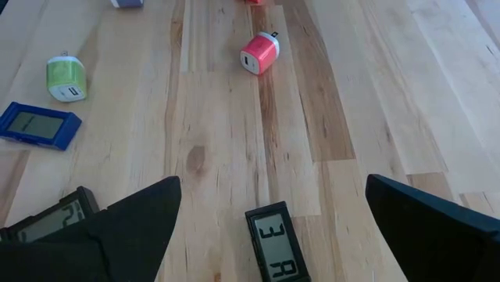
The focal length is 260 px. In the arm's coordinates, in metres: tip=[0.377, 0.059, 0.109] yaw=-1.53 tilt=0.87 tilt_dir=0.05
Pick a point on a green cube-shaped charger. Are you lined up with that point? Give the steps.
Green cube-shaped charger: at (65, 78)
Spot straight below the gripper: (271, 230)
Offset right in the picture ~ -0.196 m
Offset up in the picture ~ 0.133 m
Picture right, in the arm's axes = (cos(yaw), sin(yaw)) = (cos(-1.53), sin(-1.53)) = (0.041, -0.999)
Picture up, in the arm's axes = (-sin(yaw), cos(yaw)) = (0.999, 0.041)
Move = offset right * picture right + offset up * picture up = -0.196 * (0.041, -0.999) + 0.133 * (0.999, 0.041) = (0.125, 0.201) m
Target = tip + move = (0.377, 0.059) + (0.125, 0.201) = (0.502, 0.260) m
Distance to move = sqrt(0.125**2 + 0.201**2) = 0.237 m
Lined up (within 0.02 m)? 0.237 >= 0.02, so no
